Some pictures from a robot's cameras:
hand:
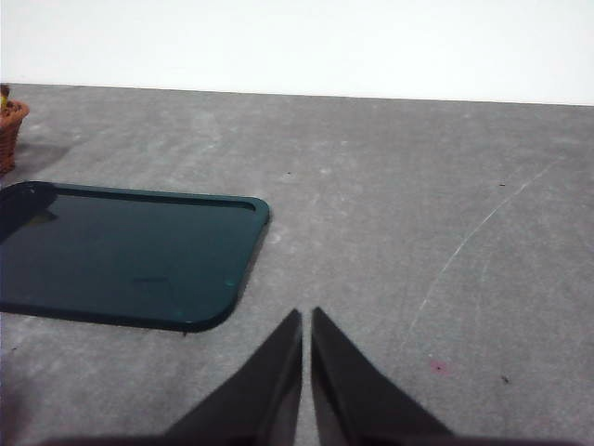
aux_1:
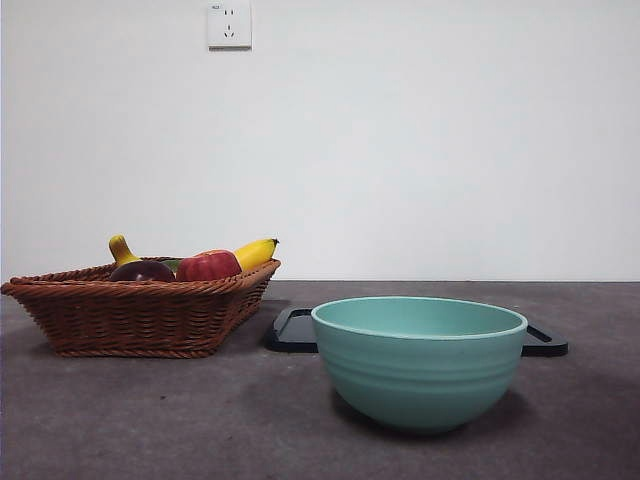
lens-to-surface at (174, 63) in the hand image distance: 27.3in.
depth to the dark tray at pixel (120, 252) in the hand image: 13.3in.
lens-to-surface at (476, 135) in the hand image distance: 21.7in.
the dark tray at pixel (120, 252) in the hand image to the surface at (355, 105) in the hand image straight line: 17.4in.
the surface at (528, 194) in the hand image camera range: 16.6in.
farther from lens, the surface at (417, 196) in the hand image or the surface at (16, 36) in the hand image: The surface at (16, 36) in the hand image.
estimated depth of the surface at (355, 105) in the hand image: 25.8in.
